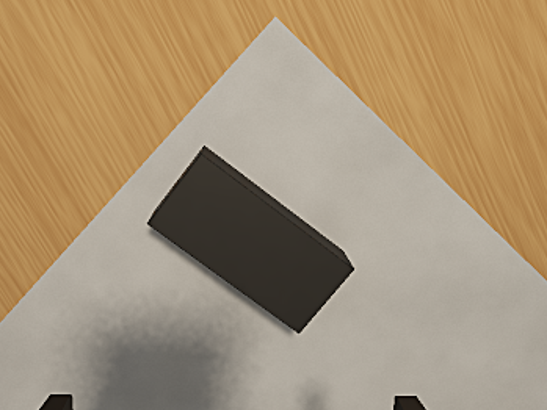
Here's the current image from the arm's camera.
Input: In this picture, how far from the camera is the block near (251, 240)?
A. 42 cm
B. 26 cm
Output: B
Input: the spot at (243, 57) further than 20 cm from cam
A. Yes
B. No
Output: A
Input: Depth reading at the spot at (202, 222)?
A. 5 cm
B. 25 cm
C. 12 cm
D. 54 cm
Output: B
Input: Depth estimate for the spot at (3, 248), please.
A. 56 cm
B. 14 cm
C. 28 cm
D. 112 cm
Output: C
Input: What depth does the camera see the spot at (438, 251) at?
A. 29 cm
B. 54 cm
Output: A
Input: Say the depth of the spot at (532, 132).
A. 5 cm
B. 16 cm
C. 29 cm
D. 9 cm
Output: C
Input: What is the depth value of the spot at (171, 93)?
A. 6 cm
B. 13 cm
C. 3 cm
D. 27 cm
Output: D
